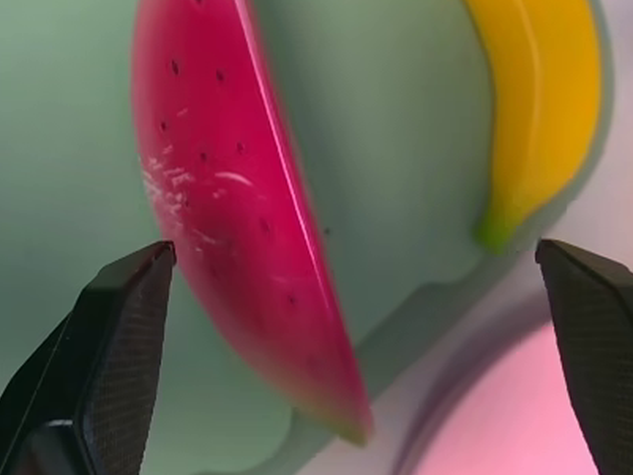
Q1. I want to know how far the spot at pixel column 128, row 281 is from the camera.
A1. It's roughly 10.2 centimetres from the lens.

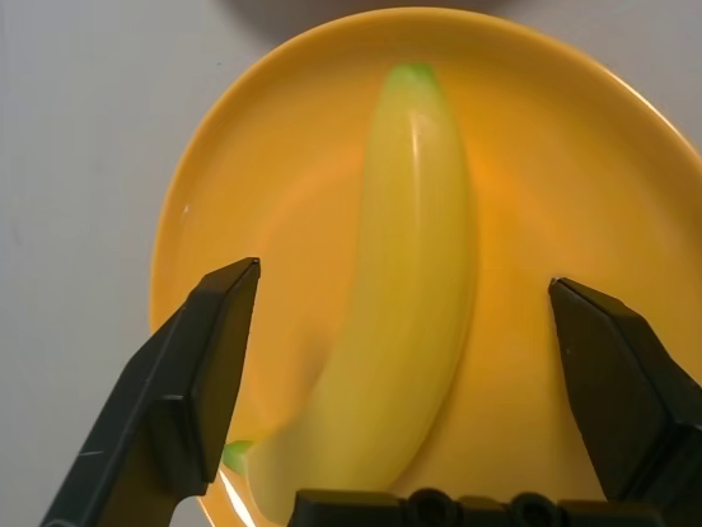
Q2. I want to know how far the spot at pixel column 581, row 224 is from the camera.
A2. It's roughly 12.2 centimetres from the lens.

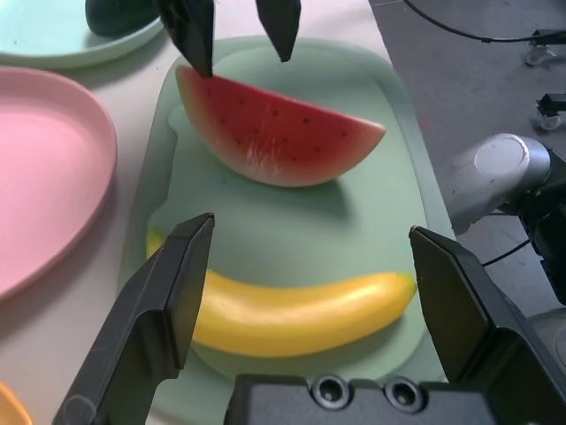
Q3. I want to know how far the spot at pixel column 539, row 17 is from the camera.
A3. It's roughly 179.2 centimetres from the lens.

